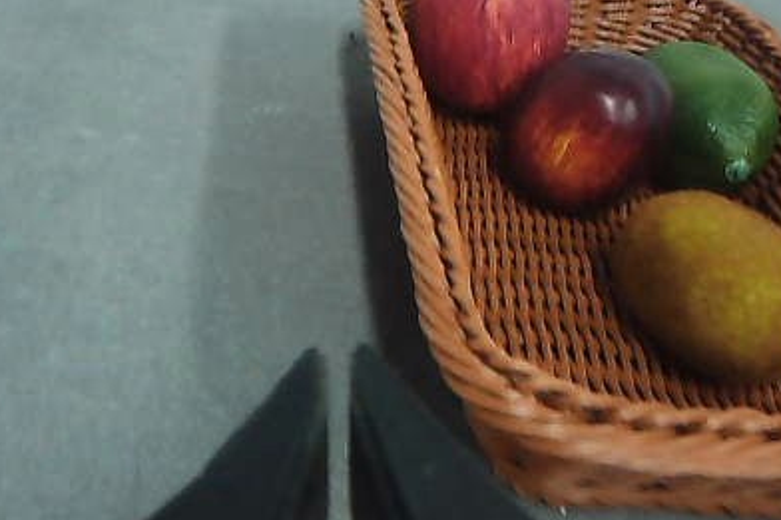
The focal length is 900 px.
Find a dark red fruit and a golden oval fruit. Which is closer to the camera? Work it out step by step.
Dark red fruit: at (584, 126), depth ≈ 33.0 cm
Golden oval fruit: at (722, 281), depth ≈ 26.4 cm
Compare the depths: 26.4 < 33.0
Closer: golden oval fruit
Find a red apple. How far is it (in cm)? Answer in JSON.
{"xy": [489, 26], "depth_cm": 37.1}
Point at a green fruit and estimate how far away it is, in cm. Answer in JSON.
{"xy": [718, 114], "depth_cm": 35.5}
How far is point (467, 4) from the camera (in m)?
0.375
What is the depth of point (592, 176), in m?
0.335
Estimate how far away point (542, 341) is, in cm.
29.4
